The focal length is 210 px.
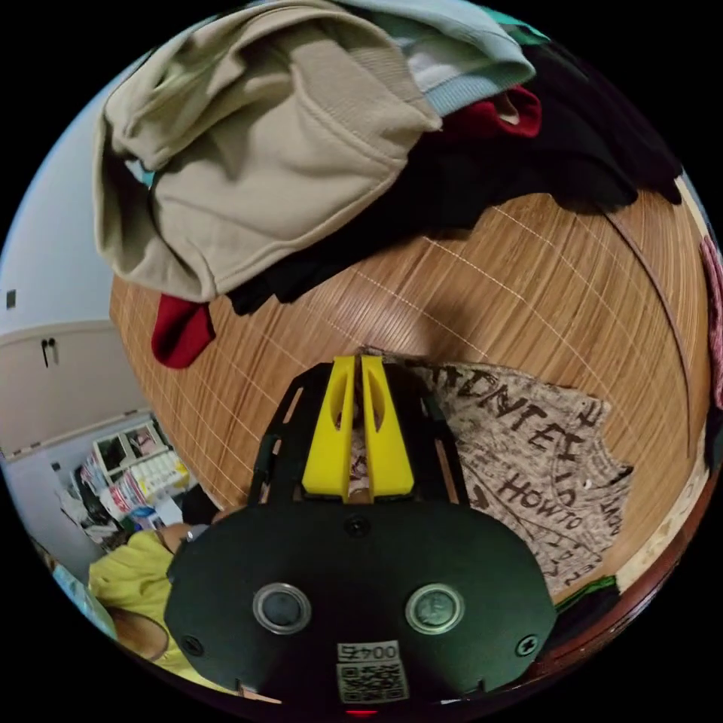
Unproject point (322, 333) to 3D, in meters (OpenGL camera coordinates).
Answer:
(-0.038, 0.034, -0.213)

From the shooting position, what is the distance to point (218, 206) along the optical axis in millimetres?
98

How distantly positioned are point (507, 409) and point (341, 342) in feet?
0.561

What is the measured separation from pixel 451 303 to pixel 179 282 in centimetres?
26.3

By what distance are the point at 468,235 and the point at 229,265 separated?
0.227 m

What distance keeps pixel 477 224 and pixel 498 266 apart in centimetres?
4.4

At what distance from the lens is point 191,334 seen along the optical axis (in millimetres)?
258

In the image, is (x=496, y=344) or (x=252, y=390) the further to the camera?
(x=252, y=390)

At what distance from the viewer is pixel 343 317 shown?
0.205 metres

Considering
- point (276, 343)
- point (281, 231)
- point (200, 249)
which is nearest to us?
point (281, 231)

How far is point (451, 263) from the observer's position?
0.548ft

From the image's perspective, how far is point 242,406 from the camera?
260 mm

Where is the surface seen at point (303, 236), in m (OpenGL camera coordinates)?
(-0.039, 0.089, -0.127)

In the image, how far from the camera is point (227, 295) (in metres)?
0.220

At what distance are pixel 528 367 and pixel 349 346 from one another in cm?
17.7

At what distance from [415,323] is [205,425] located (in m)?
0.361

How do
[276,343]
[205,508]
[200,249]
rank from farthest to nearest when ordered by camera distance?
[205,508], [276,343], [200,249]

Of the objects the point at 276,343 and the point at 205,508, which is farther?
the point at 205,508

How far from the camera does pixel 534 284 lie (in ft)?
0.477

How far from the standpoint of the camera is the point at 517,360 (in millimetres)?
163

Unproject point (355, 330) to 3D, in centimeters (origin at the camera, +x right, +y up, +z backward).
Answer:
(-0.4, 3.4, -20.4)

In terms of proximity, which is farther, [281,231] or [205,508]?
[205,508]

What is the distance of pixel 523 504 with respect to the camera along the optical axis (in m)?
0.167
